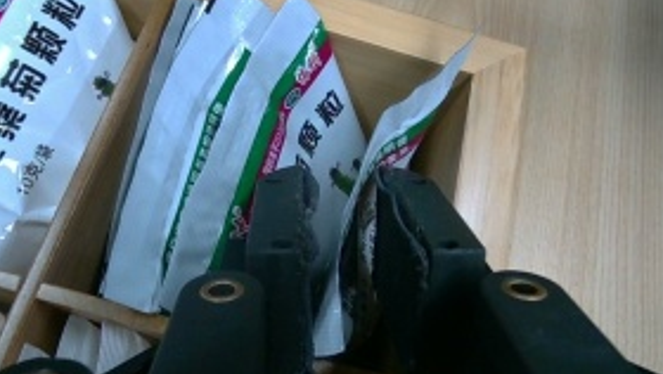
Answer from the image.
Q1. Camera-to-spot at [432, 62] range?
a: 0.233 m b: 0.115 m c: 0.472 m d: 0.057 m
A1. b: 0.115 m

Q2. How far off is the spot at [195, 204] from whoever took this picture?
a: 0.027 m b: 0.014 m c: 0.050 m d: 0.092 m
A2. d: 0.092 m

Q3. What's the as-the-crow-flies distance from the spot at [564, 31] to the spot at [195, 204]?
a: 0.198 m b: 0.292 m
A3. a: 0.198 m

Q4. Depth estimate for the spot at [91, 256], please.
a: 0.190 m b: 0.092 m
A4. b: 0.092 m

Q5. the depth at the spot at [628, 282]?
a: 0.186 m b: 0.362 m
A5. a: 0.186 m

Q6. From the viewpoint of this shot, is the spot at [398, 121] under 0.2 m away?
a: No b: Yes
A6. b: Yes

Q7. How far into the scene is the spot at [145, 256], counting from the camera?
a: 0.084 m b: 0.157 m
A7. a: 0.084 m

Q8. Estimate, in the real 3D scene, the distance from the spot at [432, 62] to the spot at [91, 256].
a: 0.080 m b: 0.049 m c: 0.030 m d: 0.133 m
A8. a: 0.080 m

